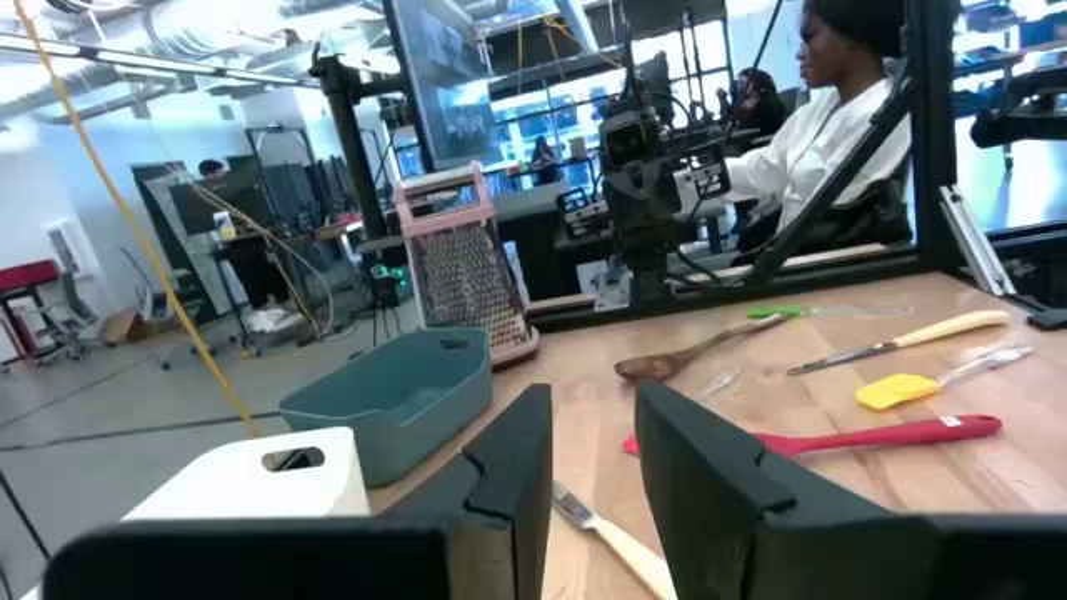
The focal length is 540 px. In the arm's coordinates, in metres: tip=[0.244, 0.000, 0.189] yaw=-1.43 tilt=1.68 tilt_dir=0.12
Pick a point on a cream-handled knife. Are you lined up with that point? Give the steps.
Cream-handled knife: pixel (639, 557)
Where the gripper would land if lowered straight down: below the image
Error right in the image ≈ 0.012 m
Error up in the image ≈ 0.183 m
Image right, in the arm's axes = (cos(yaw), sin(yaw)) = (cos(-1.43), sin(-1.43)) = (0.140, -0.990)
Image up, in the arm's axes = (-sin(yaw), cos(yaw)) = (0.990, 0.140)
Move = error right · image right + error up · image up = 0.012 · (0.140, -0.990) + 0.183 · (0.990, 0.140) = (0.183, 0.014) m
Target = tip + move = (0.244, 0.000) + (0.183, 0.014) = (0.427, 0.014) m
Length of the move = √(0.183² + 0.014²) = 0.184 m
Lined up (within 0.02 m)? 0.184 ≥ 0.02, so no
